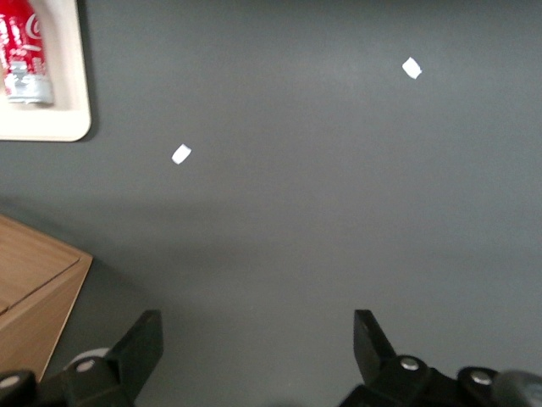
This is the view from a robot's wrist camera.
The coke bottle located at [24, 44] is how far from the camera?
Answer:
about 0.445 metres
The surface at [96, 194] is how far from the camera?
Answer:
about 0.527 metres
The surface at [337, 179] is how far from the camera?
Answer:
about 0.527 metres
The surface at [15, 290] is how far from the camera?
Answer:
about 0.420 metres
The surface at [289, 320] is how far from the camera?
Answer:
about 0.589 metres
